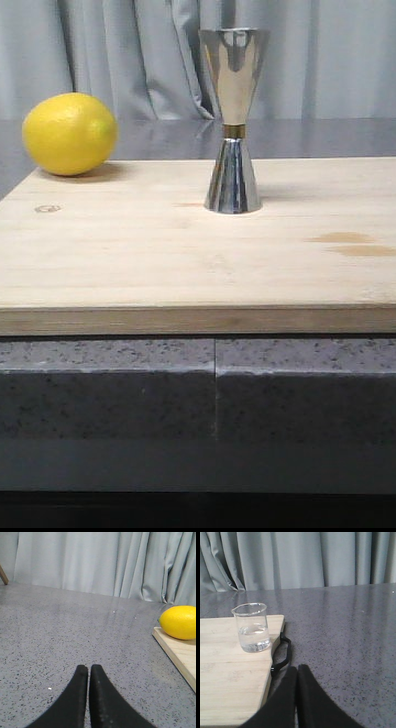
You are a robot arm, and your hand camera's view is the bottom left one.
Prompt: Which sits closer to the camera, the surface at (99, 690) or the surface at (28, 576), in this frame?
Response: It's the surface at (99, 690).

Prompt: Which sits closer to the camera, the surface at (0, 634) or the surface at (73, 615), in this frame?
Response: It's the surface at (0, 634).

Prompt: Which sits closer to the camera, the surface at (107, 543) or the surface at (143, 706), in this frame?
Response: It's the surface at (143, 706).

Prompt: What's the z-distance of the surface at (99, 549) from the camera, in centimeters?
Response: About 70.6 cm from the camera.

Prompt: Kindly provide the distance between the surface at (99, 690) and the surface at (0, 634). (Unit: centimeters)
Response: Best guess: 31.6 cm.

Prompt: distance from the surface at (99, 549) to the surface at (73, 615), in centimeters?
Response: Estimated: 33.2 cm.

